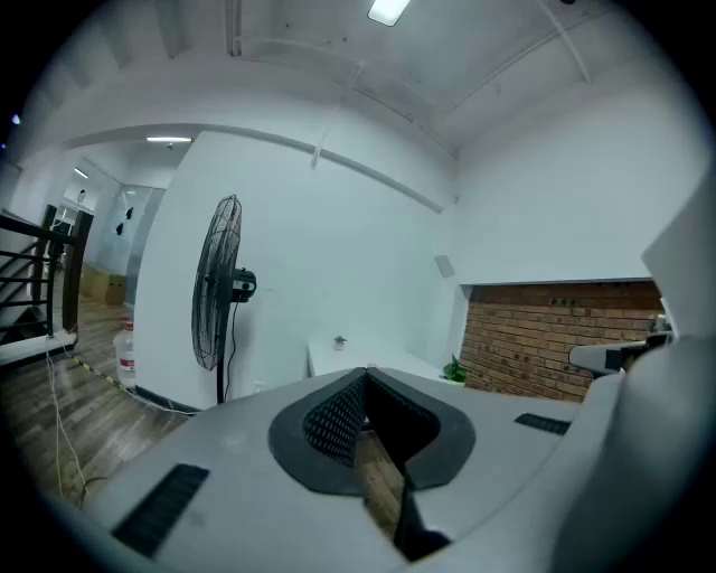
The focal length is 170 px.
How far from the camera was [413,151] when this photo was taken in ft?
4.261

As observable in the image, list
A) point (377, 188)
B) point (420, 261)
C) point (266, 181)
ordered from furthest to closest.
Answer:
point (420, 261), point (377, 188), point (266, 181)

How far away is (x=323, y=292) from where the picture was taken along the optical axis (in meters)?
1.067

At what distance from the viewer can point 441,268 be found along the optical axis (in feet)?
4.762

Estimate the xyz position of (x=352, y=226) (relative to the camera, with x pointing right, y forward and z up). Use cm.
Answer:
(-6.4, 114.2, 42.3)

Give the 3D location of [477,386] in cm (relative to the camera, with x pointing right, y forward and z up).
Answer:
(93.8, 110.4, -81.5)

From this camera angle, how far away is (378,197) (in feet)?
4.012

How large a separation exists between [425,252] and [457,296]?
1.539 feet

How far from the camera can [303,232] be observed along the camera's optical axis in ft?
3.312

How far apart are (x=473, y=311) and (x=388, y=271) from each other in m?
0.859

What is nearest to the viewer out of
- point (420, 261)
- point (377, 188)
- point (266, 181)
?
point (266, 181)

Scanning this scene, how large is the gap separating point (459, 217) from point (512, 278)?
0.752 metres

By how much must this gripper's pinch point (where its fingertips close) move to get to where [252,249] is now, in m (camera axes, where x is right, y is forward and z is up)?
(-0.656, 0.775, 0.278)

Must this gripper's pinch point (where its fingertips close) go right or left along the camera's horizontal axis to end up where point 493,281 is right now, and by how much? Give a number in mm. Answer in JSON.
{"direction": "right", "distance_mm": 978}

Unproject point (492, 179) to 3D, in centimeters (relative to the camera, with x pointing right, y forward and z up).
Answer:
(116.2, 112.8, 95.7)

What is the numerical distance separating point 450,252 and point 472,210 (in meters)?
0.478

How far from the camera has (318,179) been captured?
40.70 inches

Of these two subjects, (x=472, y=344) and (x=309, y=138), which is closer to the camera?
(x=309, y=138)

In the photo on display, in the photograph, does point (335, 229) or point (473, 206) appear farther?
point (473, 206)

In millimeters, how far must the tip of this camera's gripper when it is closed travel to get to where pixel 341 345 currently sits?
972

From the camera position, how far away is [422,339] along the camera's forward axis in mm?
1393

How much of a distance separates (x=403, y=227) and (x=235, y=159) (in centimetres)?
132.9

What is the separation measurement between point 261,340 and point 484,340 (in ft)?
5.361

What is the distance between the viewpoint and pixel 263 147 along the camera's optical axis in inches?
34.08

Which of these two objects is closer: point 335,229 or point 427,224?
point 335,229

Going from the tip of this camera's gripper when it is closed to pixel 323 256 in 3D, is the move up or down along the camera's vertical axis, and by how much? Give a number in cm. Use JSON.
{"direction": "up", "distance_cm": 24.8}

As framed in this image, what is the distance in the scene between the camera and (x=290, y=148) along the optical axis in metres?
0.940
